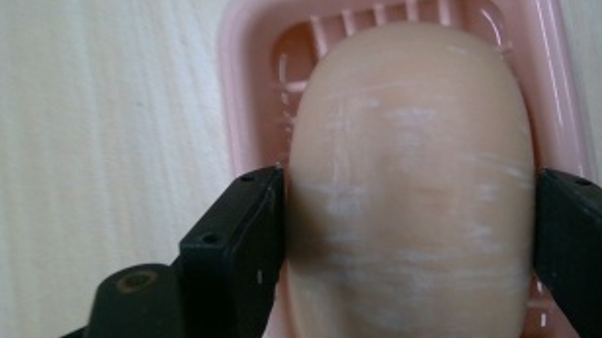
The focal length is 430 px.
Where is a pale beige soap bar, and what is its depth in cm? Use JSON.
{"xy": [411, 192], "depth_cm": 7.5}
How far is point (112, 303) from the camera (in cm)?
5.8
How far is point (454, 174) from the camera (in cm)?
7.5
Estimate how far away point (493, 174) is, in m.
0.08
